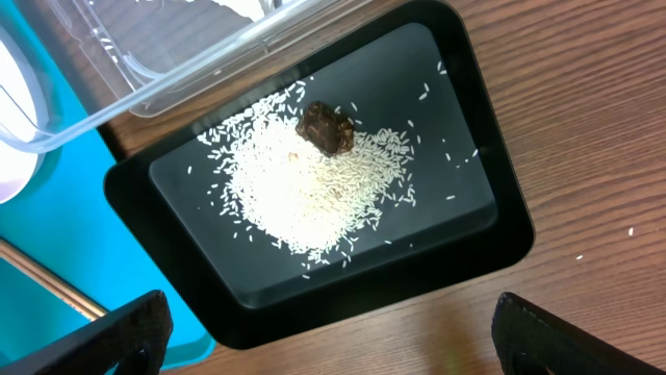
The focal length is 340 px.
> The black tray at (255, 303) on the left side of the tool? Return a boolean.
True
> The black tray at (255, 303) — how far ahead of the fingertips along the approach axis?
Roughly 7.0 inches.
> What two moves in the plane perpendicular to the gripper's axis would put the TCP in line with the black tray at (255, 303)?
Left 2.9 inches, down 6.6 inches.
